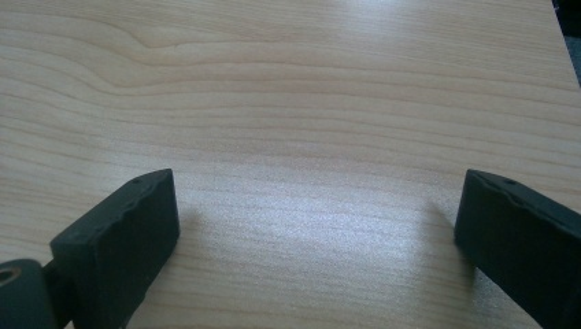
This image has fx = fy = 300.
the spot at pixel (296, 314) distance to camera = 91 mm
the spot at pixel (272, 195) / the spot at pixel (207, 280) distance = 35 mm
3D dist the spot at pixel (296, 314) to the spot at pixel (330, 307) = 11 mm
